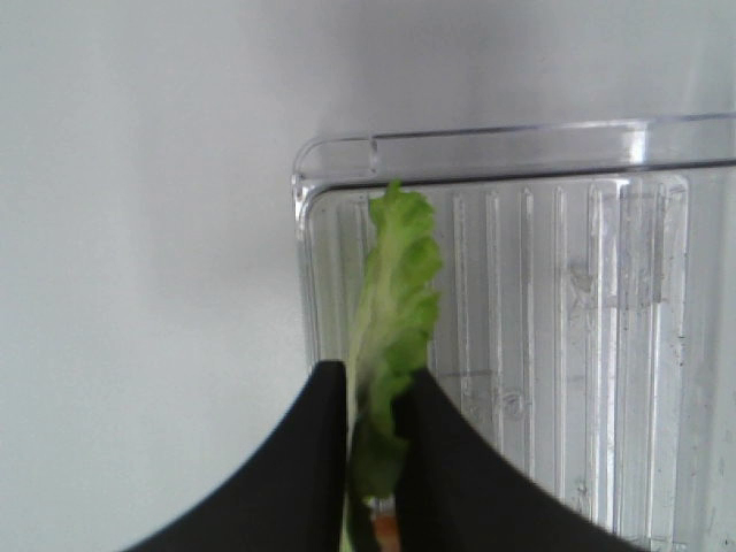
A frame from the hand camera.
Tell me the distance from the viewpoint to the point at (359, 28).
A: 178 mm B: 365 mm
A

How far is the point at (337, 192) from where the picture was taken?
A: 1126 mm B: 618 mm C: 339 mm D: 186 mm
D

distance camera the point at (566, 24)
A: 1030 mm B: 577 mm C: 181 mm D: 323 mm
C

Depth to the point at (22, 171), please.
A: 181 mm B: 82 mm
A

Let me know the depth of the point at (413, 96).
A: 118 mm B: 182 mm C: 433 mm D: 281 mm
B

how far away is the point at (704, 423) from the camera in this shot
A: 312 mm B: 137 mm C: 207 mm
C

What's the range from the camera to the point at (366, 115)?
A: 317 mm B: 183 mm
B

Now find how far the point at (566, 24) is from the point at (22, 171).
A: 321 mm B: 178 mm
B

